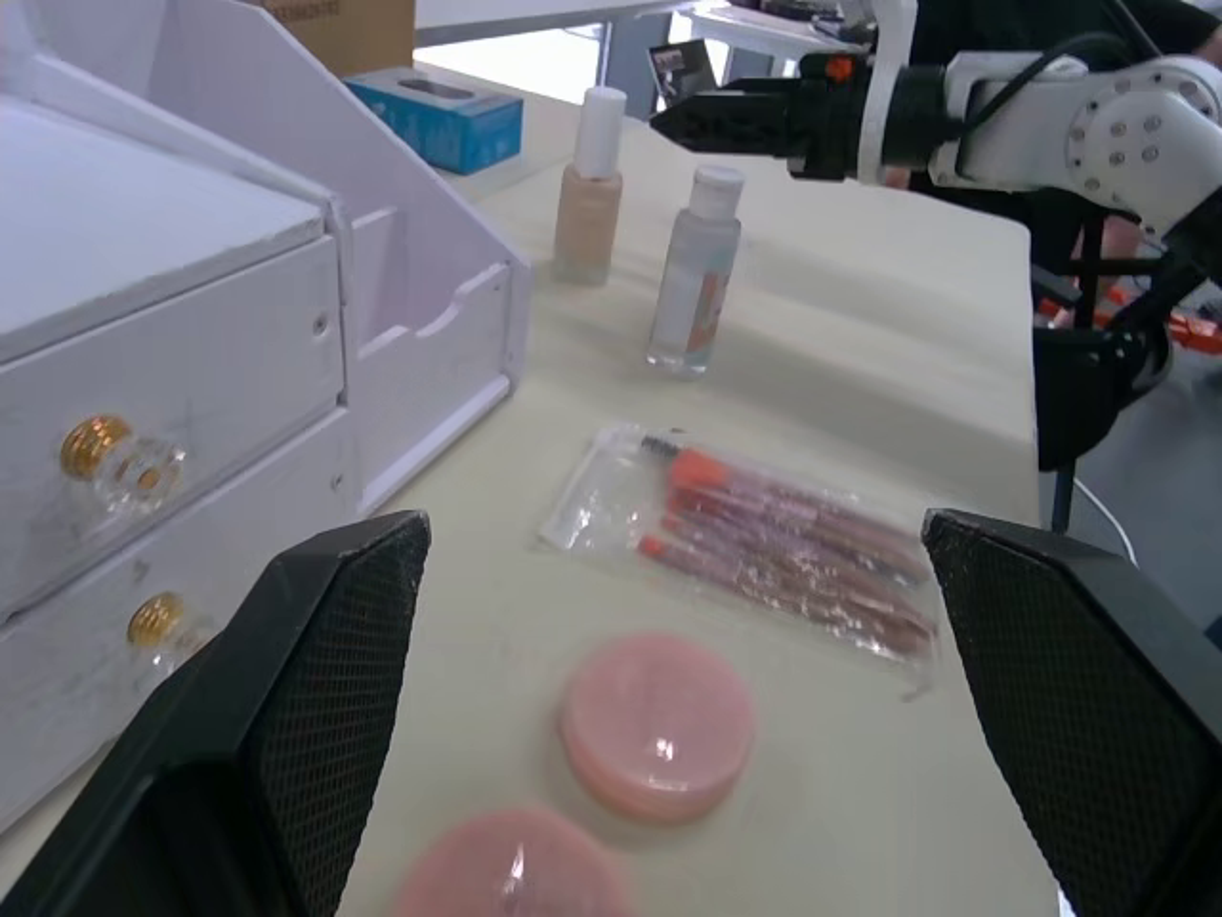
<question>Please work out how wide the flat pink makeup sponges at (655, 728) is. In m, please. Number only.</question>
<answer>0.055</answer>
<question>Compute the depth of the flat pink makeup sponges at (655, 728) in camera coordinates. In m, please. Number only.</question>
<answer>0.218</answer>
